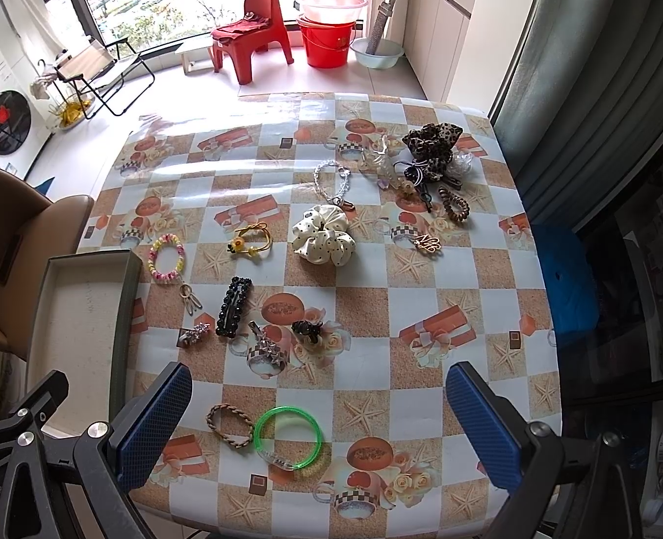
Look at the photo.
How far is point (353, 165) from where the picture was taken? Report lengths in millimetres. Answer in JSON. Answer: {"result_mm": 465}
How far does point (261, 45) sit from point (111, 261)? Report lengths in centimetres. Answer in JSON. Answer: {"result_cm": 158.5}
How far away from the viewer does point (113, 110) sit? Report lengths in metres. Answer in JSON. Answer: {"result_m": 1.383}
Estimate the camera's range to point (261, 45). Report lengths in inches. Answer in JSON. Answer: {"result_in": 52.5}
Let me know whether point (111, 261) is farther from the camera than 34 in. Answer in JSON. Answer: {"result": false}
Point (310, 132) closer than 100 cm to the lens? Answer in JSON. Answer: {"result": true}
